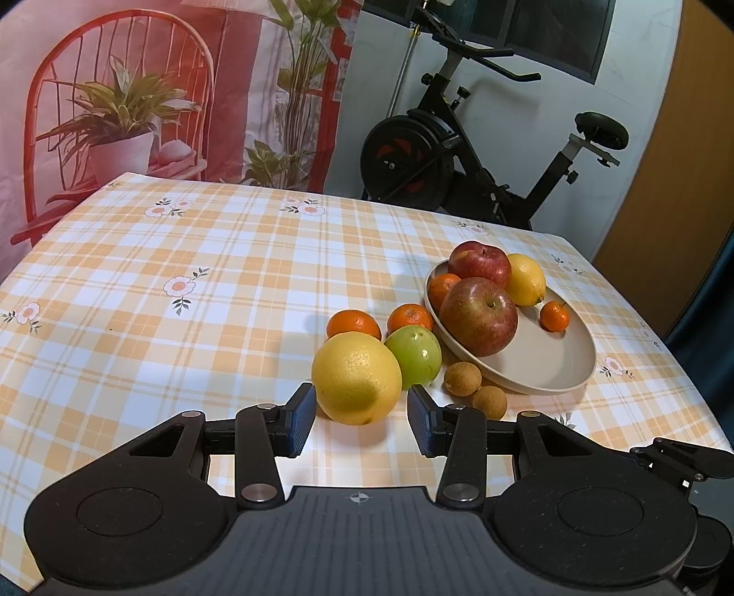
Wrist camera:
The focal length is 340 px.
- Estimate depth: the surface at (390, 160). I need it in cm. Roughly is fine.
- 140 cm
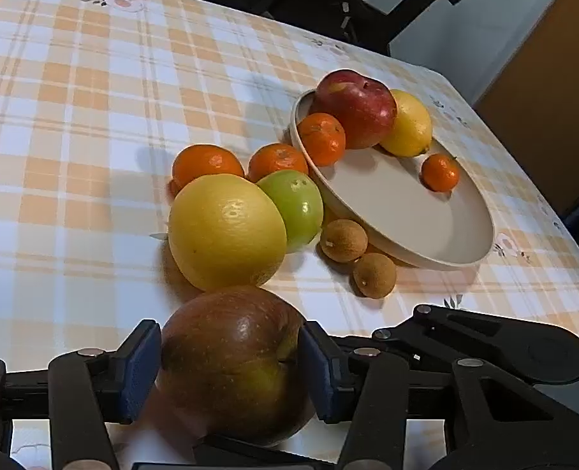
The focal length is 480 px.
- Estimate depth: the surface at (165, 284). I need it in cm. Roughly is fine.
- 23 cm
